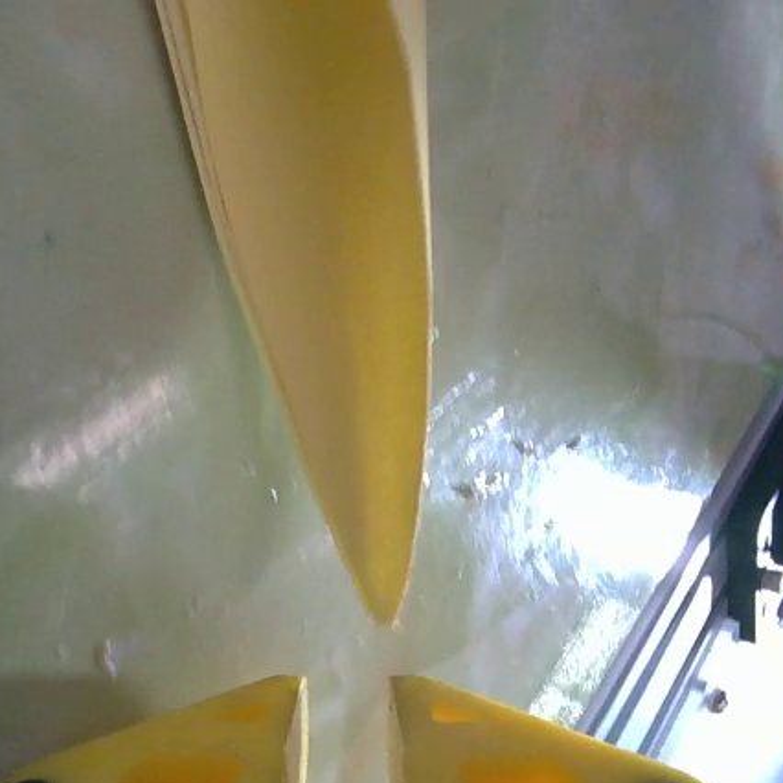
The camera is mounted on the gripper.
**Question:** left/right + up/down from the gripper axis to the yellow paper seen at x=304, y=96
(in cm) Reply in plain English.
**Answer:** Go 0.5 cm to the left and 6.8 cm up.

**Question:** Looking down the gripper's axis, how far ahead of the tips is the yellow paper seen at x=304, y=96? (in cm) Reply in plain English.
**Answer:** The yellow paper seen at x=304, y=96 is 0.9 cm ahead.

